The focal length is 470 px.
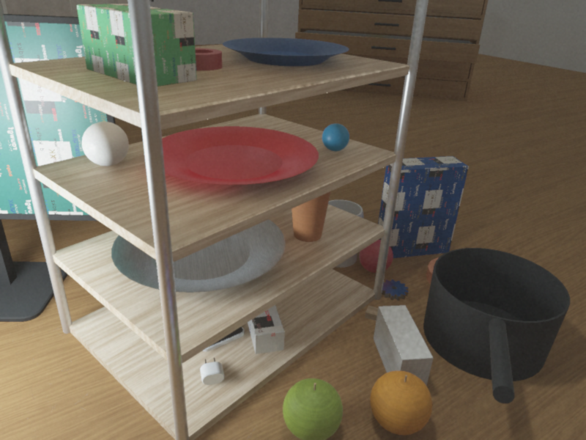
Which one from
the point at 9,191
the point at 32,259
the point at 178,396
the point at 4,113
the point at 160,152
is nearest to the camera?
the point at 160,152

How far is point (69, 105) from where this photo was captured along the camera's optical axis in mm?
691

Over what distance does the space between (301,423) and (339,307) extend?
28.3cm

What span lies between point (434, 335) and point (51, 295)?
0.66 meters

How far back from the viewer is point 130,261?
65.6 cm

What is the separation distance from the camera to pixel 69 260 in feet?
2.22

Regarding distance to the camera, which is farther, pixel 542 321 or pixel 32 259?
pixel 32 259

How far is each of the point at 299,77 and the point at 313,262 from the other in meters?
0.27

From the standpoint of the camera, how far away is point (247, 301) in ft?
2.00

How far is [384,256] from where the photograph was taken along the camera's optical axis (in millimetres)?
824

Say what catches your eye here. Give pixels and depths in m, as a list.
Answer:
- plate [236, 155]: 0.696 m
- block [401, 342]: 0.670 m
- box [117, 47]: 0.495 m

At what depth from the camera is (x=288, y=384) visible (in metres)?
0.68

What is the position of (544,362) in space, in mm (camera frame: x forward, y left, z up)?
(725, -389, -220)

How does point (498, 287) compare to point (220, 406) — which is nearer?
point (220, 406)

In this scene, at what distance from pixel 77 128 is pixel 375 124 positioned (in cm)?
139.2

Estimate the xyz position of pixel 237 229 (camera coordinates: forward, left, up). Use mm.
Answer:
(519, 61, -11)

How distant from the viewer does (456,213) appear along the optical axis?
3.223 feet

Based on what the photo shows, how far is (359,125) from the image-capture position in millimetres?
1889
